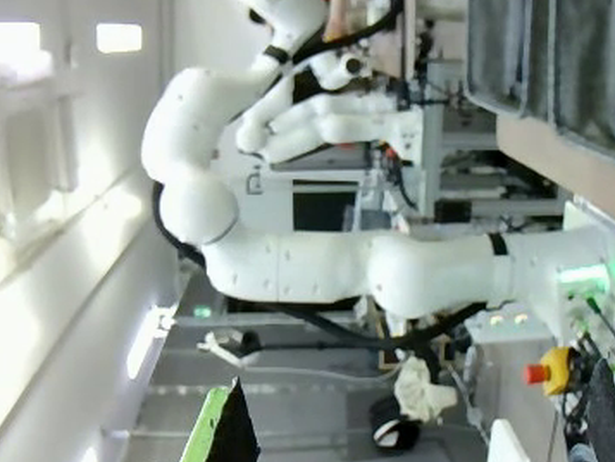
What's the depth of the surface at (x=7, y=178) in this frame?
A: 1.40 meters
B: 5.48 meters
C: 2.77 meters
C
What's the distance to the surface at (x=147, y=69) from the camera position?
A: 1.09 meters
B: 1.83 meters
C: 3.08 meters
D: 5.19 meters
D
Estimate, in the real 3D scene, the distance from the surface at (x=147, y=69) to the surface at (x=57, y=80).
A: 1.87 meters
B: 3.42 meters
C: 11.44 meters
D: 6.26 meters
A
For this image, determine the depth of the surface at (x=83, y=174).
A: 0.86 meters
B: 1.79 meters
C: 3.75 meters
C
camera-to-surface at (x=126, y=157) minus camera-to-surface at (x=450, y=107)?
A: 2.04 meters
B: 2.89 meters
A
